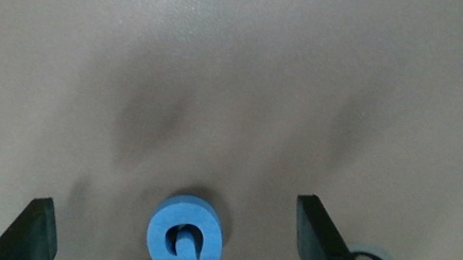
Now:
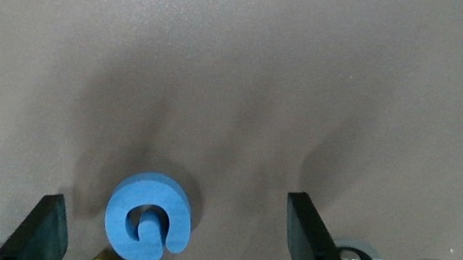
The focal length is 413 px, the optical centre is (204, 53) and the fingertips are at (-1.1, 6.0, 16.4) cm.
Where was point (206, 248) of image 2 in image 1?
out of view
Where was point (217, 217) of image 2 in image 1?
[244, 234]
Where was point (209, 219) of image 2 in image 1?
[238, 236]
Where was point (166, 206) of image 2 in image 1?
[200, 225]
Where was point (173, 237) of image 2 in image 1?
[207, 252]
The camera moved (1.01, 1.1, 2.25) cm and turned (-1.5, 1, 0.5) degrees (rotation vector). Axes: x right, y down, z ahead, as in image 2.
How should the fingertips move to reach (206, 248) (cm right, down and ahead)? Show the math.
In image 1: out of view, so can't triangulate
Depth by eye ≈ 15.4 cm
Right of the camera = (x − centre x) × depth / focal length = (206 − 204) × 15.4 / 413 = 0.1 cm
Down from the camera = (y − centre y) × depth / focal length = (248 − 53) × 15.4 / 413 = 7.3 cm
Offset = (right, down, depth) − fingertips = (0.1, 7.3, 15.4) − (-1.1, 6.0, 16.4) = (1.2, 1.3, -1.0) cm
Would the fingertips close on that exact spot? maybe
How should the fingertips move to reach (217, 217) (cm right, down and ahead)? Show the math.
In image 1: (244, 234)
Lens distortion: small
Corrected for the turn = (244, 234) rotated by (1.5, -1, -0.5) degrees = (238, 221)
Shift in x = 238 − 217 = 21 px
Pixels from centre = 238 − 204 = 34 px
Depth = (focal length × move right − pixels from centre × move ahead) / shift = (413 × 1.01 − 34 × 2.25) / 21 = (417.13 − 76.5) / 21 = 340.63 / 21 = 16.2 cm
Right of the camera = (x − centre x) × depth / focal length = (217 − 204) × 16.2 / 413 = 0.5 cm
Down from the camera = (y − centre y) × depth / focal length = (217 − 53) × 16.2 / 413 = 6.4 cm
Offset = (right, down, depth) − fingertips = (0.5, 6.4, 16.2) − (-1.1, 6.0, 16.4) = (1.6, 0.4, -0.2) cm
Would the fingertips close on that exact spot? yes
